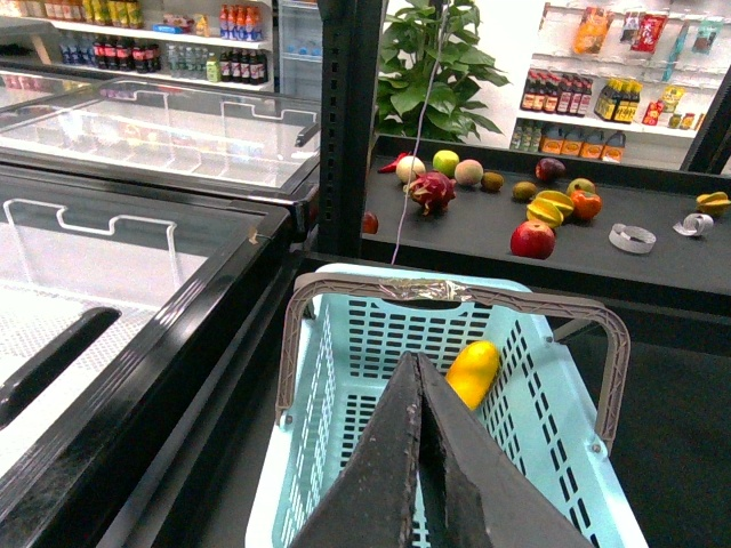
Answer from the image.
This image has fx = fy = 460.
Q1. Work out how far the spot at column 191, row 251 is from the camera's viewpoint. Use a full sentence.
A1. Measured from the camera, the spot at column 191, row 251 is 83.3 centimeters away.

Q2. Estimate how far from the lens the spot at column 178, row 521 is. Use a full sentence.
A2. From the viewpoint of this photo, the spot at column 178, row 521 is 46.2 centimeters away.

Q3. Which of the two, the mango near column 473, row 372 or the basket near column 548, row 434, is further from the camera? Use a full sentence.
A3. For the mango near column 473, row 372 versus the basket near column 548, row 434, the deeper object is the mango.

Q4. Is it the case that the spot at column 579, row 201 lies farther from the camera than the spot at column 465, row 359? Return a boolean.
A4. true

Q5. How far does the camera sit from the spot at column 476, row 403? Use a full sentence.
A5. The depth at the spot at column 476, row 403 is 60.7 centimeters.

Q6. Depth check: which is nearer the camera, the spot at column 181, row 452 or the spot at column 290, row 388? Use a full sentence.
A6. Measured from the camera, the closer of the spot at column 181, row 452 and the spot at column 290, row 388 is the spot at column 290, row 388.

